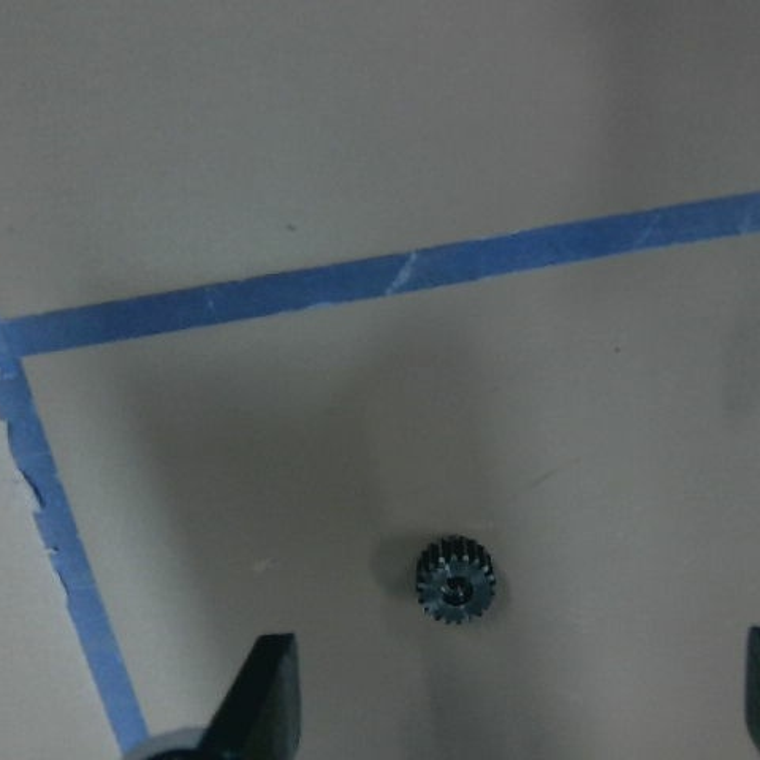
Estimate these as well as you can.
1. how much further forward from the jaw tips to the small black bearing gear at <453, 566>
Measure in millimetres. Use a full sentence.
In the pointing direction, the distance still to close between the jaws and the small black bearing gear at <453, 566> is 35 mm.
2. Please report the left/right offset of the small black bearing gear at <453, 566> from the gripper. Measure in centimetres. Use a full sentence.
The horizontal offset in the image from the tool tip to the small black bearing gear at <453, 566> is 1.4 cm left.
